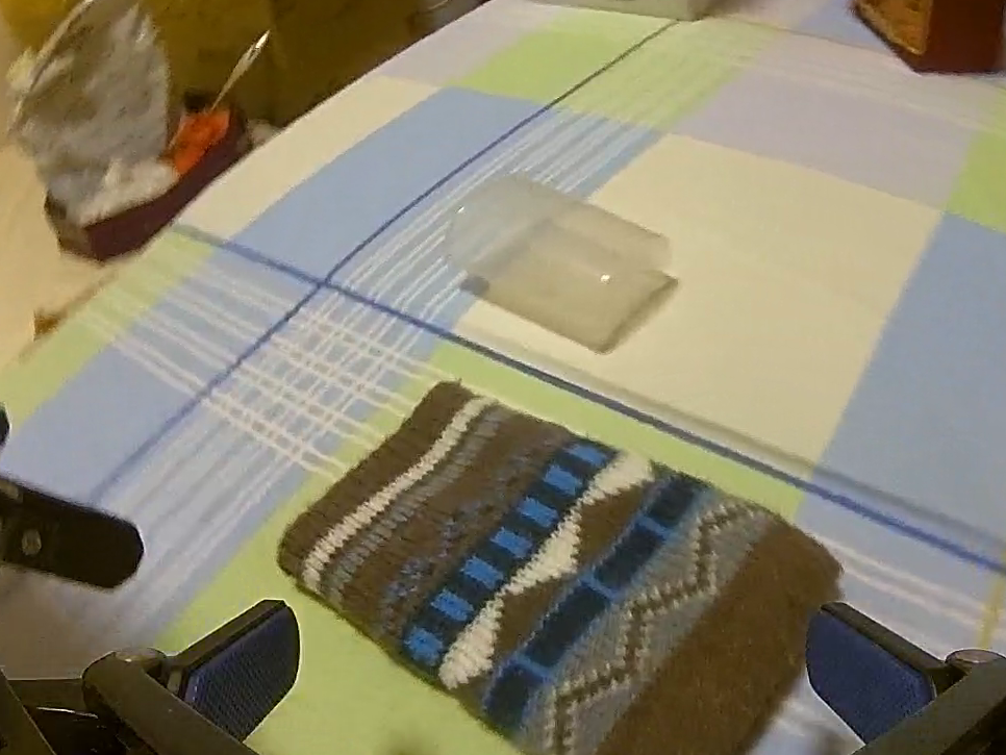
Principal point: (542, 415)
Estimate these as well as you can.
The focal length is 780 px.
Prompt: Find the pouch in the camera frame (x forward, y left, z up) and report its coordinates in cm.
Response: 19.8, -0.2, -4.6

